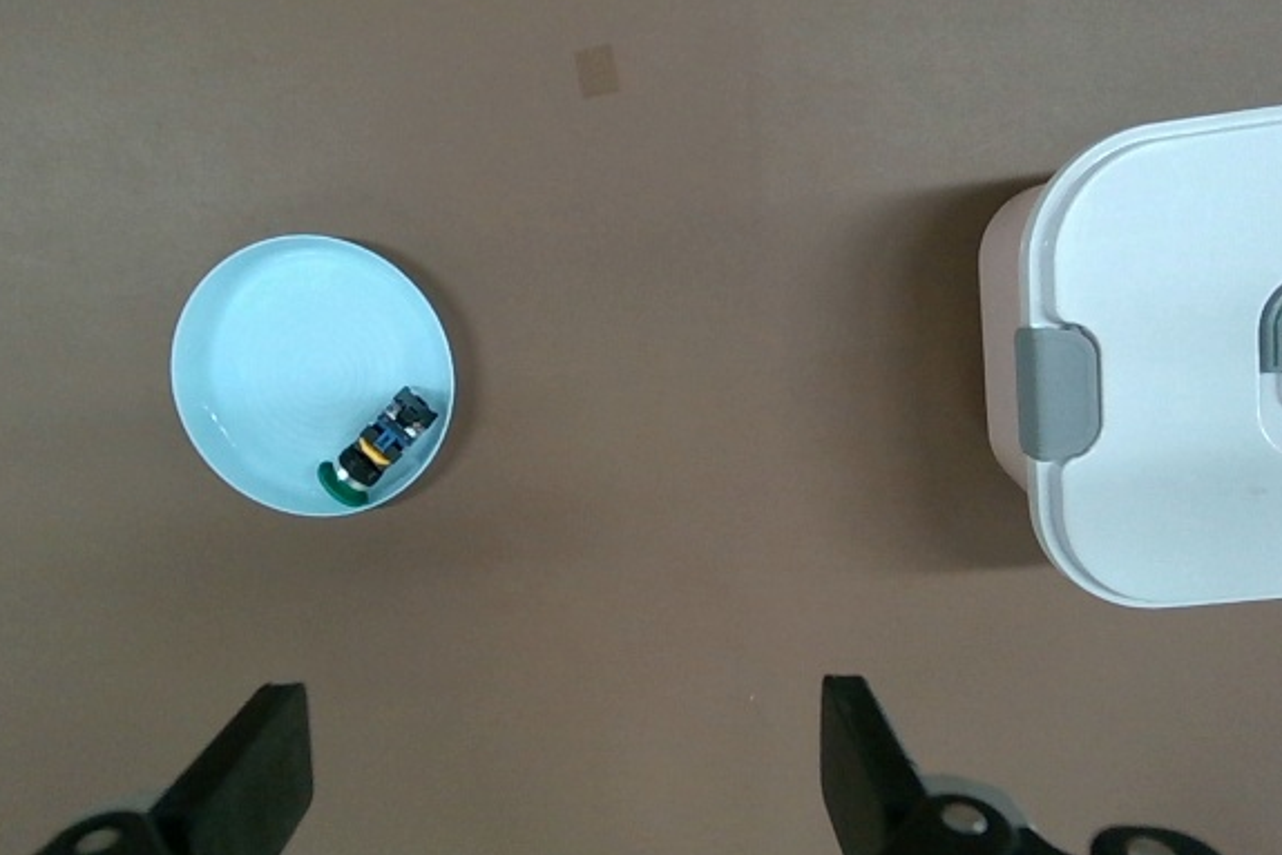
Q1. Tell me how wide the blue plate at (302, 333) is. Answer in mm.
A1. 187 millimetres

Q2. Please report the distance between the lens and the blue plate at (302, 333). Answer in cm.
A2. 56.8 centimetres

